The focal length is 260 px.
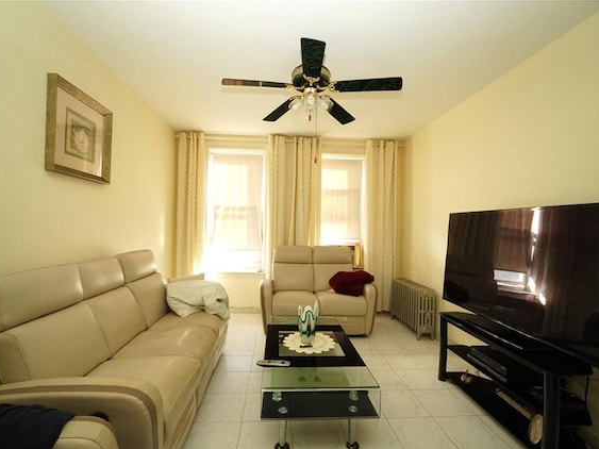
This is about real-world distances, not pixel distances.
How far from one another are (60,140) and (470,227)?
3071 millimetres

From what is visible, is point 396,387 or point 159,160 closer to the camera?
point 396,387

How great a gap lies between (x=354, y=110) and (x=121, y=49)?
2228mm

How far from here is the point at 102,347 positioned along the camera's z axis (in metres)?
1.58

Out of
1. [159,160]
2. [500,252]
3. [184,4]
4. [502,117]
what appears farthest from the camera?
[159,160]

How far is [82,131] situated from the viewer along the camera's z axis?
1899 millimetres

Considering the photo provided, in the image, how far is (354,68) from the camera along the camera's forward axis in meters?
2.23

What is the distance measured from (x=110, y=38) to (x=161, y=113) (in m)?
1.36

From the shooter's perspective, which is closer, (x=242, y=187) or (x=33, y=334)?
(x=33, y=334)

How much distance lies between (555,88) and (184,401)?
10.1 feet

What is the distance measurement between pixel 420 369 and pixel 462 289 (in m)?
0.85

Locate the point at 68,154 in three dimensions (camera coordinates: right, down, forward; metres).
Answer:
(-1.58, -0.48, 1.79)

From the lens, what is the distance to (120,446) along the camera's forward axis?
40.1 inches

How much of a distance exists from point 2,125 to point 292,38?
177 cm

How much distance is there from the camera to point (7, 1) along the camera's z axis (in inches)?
54.5

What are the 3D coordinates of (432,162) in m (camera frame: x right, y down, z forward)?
(1.68, -0.78, 3.36)

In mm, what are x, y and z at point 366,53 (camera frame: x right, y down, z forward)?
(512, -1308, 2036)

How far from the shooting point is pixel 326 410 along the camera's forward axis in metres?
1.58

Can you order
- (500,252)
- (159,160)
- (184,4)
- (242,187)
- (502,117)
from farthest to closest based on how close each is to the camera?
(242,187) → (159,160) → (502,117) → (500,252) → (184,4)

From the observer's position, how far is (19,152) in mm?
1469

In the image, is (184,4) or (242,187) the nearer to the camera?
(184,4)

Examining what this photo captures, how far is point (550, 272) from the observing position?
4.96 feet

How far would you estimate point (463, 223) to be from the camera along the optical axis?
7.50 ft
